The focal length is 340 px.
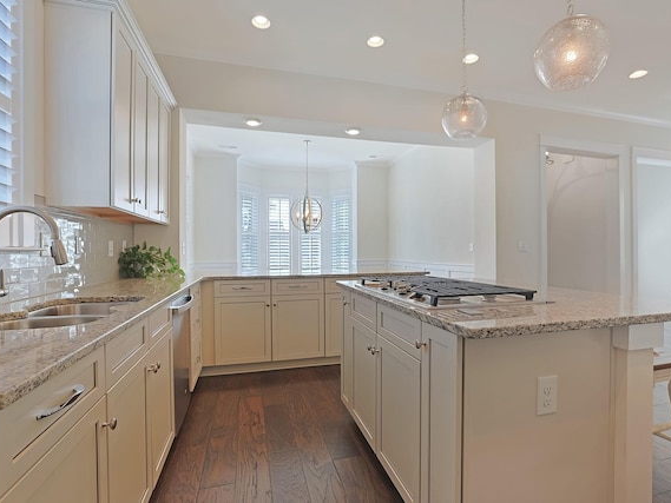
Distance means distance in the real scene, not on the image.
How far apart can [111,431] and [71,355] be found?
0.44m

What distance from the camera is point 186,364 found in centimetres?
233

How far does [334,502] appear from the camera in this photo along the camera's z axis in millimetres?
1557

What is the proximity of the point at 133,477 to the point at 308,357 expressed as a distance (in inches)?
81.6

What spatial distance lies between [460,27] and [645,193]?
582cm

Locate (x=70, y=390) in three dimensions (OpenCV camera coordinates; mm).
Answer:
(-643, 338, 855)

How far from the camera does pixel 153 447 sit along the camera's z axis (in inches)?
60.9

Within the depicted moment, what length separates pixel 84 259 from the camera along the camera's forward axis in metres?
2.15

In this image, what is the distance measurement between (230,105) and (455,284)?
246cm

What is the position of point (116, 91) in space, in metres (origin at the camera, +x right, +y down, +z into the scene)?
(-1.12, -0.82, 1.80)

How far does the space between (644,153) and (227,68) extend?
5.07m

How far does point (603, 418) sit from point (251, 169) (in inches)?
251

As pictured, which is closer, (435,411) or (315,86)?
(435,411)

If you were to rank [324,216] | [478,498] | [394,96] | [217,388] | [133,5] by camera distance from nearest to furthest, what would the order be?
[478,498], [133,5], [217,388], [394,96], [324,216]

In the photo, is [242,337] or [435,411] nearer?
[435,411]

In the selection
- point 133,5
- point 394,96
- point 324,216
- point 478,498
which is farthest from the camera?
point 324,216

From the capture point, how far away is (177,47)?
288 cm

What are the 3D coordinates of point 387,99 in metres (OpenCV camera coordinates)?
(0.52, -1.51, 3.40)

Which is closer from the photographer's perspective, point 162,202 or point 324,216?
point 162,202

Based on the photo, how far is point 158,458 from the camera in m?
1.61

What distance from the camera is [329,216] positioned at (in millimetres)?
7132

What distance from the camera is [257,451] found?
6.42 ft

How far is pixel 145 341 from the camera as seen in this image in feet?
4.78
